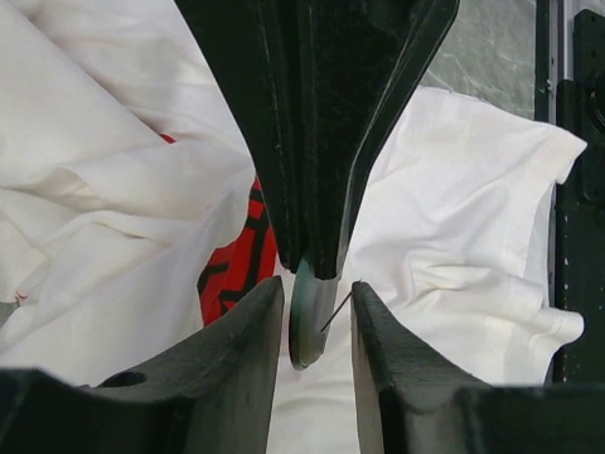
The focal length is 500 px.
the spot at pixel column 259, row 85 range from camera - 87 mm
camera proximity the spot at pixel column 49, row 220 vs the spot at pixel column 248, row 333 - The spot at pixel column 248, row 333
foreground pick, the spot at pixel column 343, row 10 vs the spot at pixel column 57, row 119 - The spot at pixel column 343, row 10
